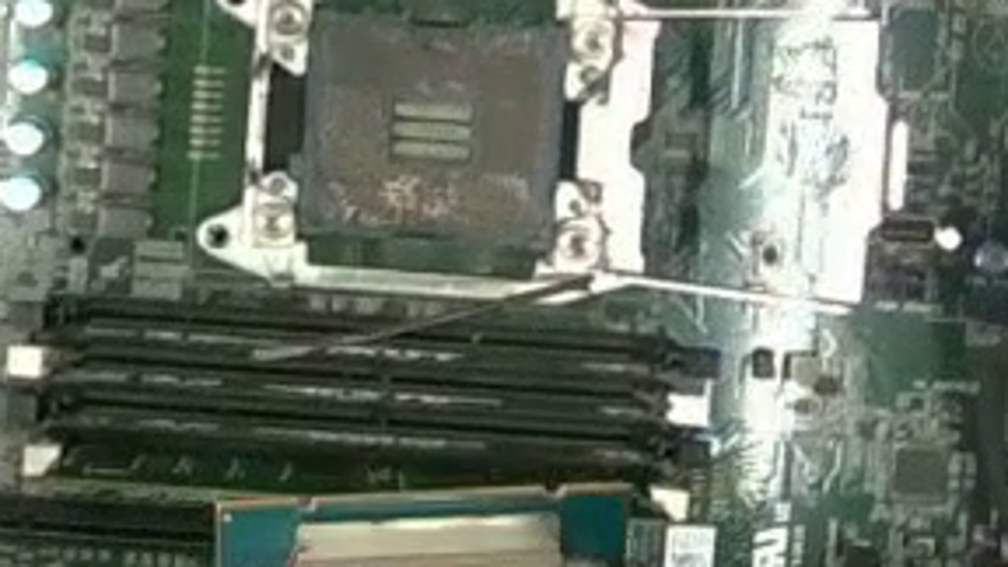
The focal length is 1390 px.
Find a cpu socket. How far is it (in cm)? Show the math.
Position in the image: (449, 113)
Opposite edges: (247, 117), (631, 144)
Size in pixels = √((631 − 247)² + (144 − 117)²) = 385 px
Real size ≈ 8.9 cm
Depth = focal length × real size / size in pixels = 1390 × 8.9 / 385 = 32.1 cm
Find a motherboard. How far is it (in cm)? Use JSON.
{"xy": [215, 106], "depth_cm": 32.2}
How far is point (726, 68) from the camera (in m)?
0.33
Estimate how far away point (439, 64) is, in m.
0.32
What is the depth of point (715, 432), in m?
0.33
